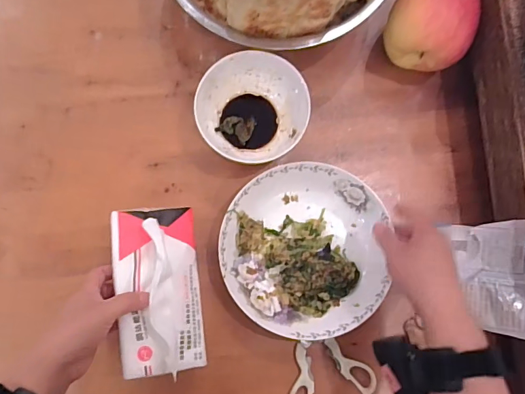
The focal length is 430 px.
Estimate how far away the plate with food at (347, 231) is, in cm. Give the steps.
Opposite edges: (305, 161), (306, 342)
True span ≈ 21.1 cm
Span in the image = √((306 - 305)² + (342 - 161)²) = 181 px
Depth = focal length · true span / span in the image = 430 · 21.1 / 181 = 50.1 cm
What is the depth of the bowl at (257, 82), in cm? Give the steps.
Opposite edges: (193, 107), (311, 107)
True span ≈ 14.0 cm
Span in the image = 311 - 193 = 118 px
Depth = focal length · true span / span in the image = 430 · 14.0 / 118 = 51.0 cm
